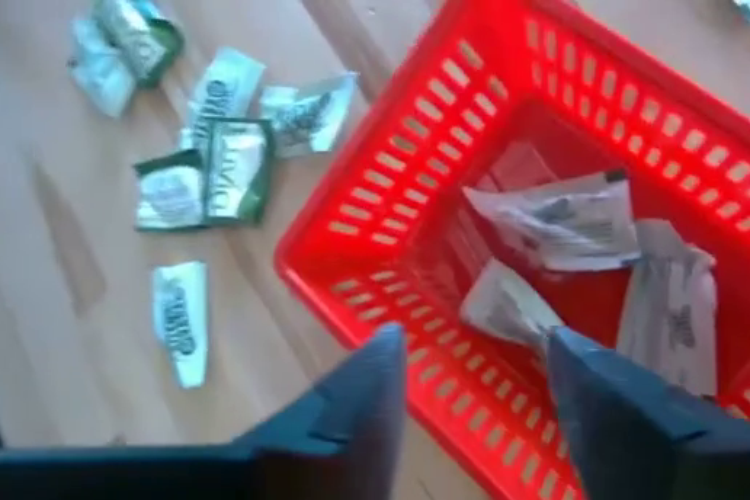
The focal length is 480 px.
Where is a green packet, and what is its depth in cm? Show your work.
Position in the image: (242, 135)
Opposite edges: (239, 118), (239, 223)
Span in the image = 223 − 118 = 105 px
Actual span ≈ 5.0 cm
Depth = focal length × actual span / span in the image = 480 × 5.0 / 105 = 22.9 cm
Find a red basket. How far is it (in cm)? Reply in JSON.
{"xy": [519, 73], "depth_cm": 16.7}
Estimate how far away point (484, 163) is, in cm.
18.6
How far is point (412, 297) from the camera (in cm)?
18.7
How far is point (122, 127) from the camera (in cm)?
26.2
